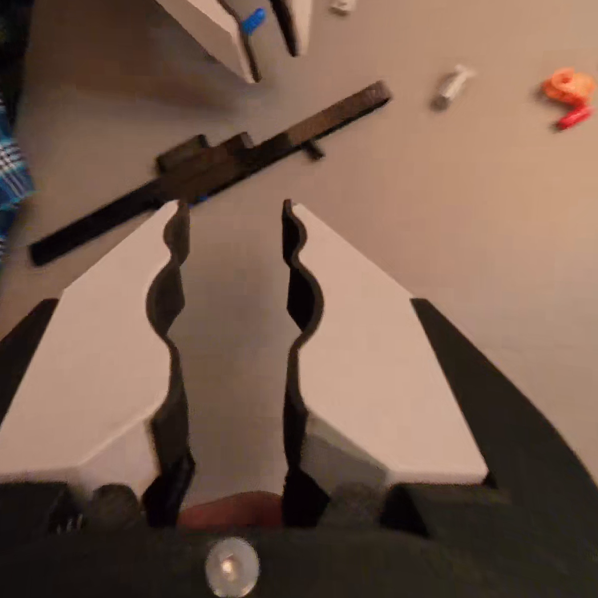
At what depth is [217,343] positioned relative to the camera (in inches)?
7.17

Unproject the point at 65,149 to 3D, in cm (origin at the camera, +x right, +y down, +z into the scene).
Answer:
(-10.4, -6.6, 18.3)

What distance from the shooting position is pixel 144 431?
0.068 m

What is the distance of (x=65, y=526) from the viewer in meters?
0.061

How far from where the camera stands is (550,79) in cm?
17.8

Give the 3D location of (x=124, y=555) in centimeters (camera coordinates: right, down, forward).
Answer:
(-2.0, 2.8, 5.1)

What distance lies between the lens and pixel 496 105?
0.604 ft

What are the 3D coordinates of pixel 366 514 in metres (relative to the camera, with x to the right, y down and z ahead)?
(0.007, 0.026, 0.062)

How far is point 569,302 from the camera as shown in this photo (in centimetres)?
18.3

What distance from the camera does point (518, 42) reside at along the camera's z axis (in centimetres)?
18.4

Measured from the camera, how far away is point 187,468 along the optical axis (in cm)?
18.0

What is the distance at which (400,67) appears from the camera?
18.4cm
